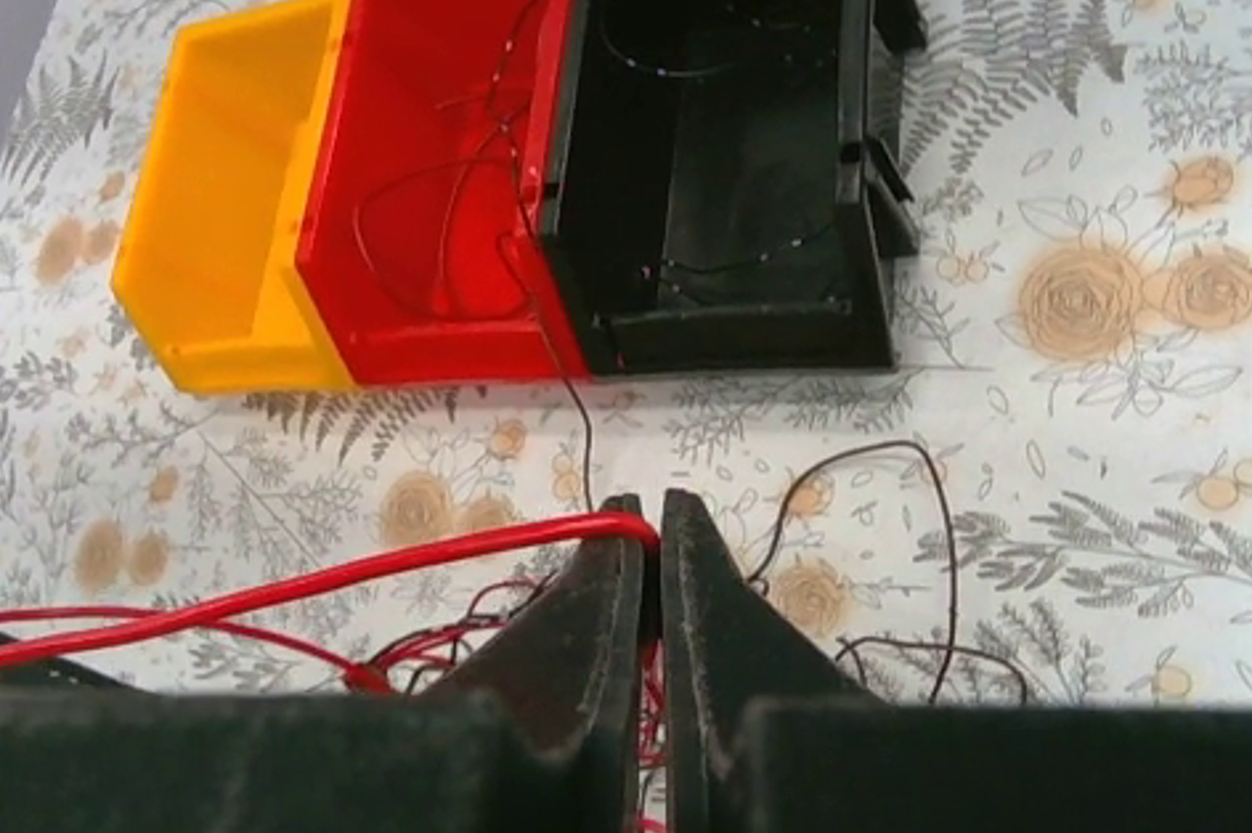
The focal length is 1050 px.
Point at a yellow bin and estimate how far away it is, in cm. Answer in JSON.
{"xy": [208, 287], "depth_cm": 52.2}
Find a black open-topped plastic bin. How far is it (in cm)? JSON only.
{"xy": [722, 226], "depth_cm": 42.7}
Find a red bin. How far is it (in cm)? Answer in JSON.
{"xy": [420, 266], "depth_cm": 48.3}
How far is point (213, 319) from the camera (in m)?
0.53
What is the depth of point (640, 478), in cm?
41.8
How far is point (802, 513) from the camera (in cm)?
38.3
